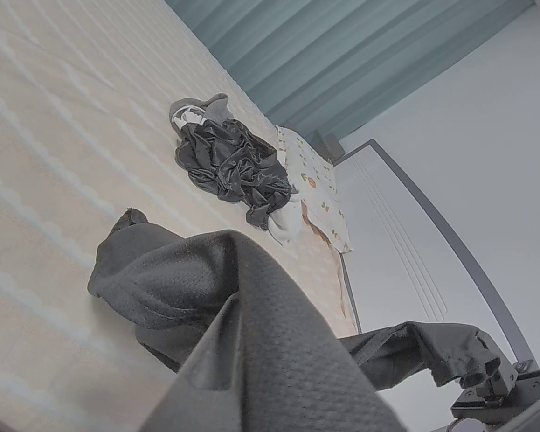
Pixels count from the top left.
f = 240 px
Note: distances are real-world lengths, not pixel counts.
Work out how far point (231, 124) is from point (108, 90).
29.8 cm
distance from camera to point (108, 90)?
35.5 cm
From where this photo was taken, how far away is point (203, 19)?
119.9 cm
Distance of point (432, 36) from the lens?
121.7 cm
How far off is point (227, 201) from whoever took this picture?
55.9 cm
